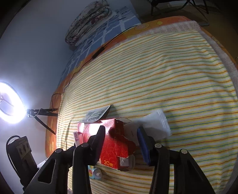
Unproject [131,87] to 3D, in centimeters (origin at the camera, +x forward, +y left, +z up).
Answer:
(17.4, -2.2, 3.1)

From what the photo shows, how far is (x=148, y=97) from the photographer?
0.15 m

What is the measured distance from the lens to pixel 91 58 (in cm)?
36.2

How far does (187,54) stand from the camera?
120 mm

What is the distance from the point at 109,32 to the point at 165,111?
0.60 meters

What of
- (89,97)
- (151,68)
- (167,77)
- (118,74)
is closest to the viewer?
(167,77)

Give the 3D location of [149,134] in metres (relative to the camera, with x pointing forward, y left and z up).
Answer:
(0.118, -0.042, -0.042)

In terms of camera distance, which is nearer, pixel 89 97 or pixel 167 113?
pixel 167 113

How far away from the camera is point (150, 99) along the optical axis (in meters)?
0.14

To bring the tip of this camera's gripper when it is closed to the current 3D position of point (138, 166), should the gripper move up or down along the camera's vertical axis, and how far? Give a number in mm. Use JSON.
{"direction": "down", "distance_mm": 63}

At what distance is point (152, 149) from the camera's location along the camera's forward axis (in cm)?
7.1

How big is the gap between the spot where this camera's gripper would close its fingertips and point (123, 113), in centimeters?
4.2

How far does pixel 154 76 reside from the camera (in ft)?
0.50

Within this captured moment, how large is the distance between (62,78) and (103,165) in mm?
892

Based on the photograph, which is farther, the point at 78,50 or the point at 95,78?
the point at 78,50

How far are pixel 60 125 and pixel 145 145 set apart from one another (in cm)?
39.0

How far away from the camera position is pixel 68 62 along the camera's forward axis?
0.90 metres

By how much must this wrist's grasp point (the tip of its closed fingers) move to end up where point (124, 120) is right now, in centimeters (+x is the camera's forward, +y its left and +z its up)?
(1.4, -0.8, 1.0)

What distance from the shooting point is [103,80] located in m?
0.23

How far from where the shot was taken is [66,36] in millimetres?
800

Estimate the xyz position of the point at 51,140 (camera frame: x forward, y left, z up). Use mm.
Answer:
(439, 446, -243)

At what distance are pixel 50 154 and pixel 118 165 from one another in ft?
2.08

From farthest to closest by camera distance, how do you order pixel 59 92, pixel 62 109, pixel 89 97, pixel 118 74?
pixel 59 92
pixel 62 109
pixel 89 97
pixel 118 74

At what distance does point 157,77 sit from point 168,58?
0.156 feet

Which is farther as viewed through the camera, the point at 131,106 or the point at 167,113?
the point at 131,106

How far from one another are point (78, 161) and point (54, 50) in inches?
54.28

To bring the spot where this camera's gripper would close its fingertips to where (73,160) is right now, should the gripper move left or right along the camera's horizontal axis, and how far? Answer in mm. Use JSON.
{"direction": "left", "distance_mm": 37}
